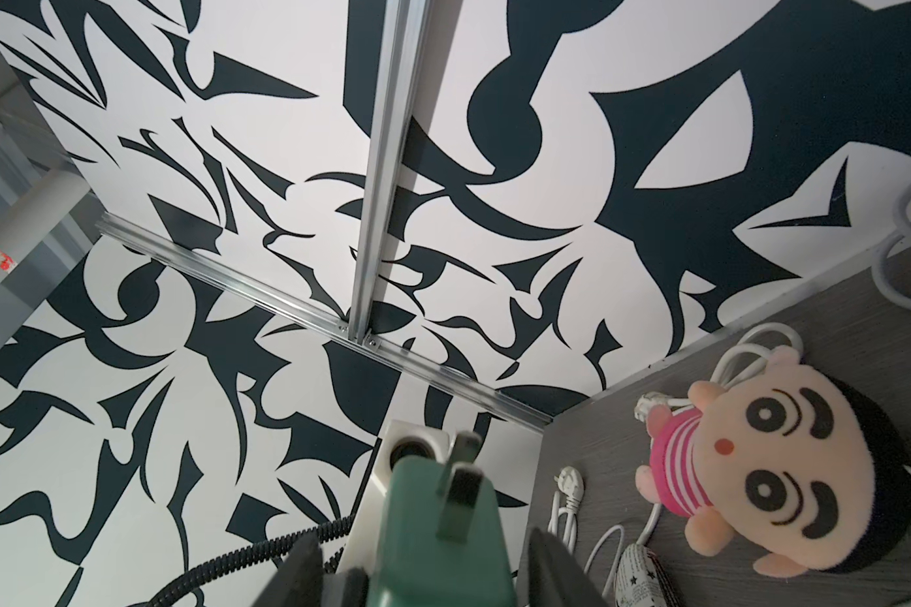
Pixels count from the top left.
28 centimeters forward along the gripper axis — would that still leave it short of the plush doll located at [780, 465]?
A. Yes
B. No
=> B. No
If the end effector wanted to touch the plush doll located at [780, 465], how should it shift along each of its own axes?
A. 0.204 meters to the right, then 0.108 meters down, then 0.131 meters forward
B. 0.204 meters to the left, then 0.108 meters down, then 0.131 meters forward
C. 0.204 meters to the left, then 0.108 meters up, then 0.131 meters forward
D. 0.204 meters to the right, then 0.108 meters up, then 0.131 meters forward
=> A. 0.204 meters to the right, then 0.108 meters down, then 0.131 meters forward
